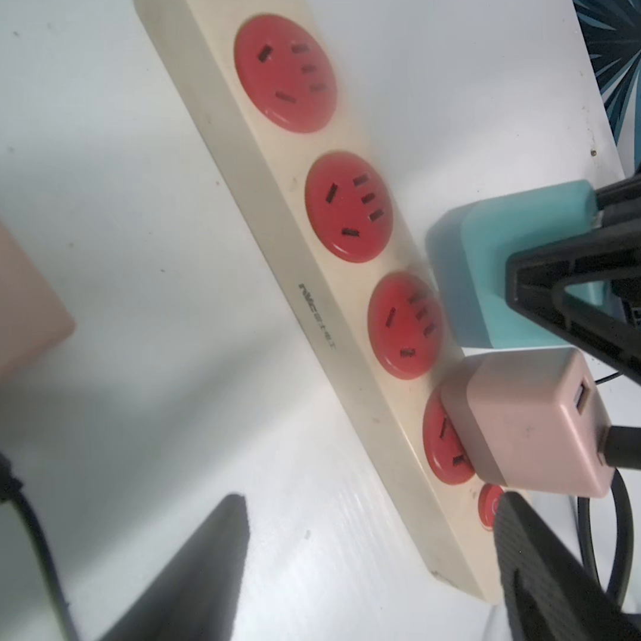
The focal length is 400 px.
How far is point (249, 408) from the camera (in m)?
0.136
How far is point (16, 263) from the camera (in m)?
0.086
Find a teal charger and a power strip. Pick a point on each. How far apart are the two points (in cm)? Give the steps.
Teal charger: pixel (488, 229), depth ≈ 11.4 cm
Power strip: pixel (222, 6), depth ≈ 12.3 cm
Offset across the image ≈ 10.2 cm
Depth offset = 12.3 − 11.4 = 0.9 cm
Straight-line distance = √(offset across the image² + depth offset²) = √(10.2² + 0.9²) = 10.2 cm
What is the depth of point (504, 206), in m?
0.114
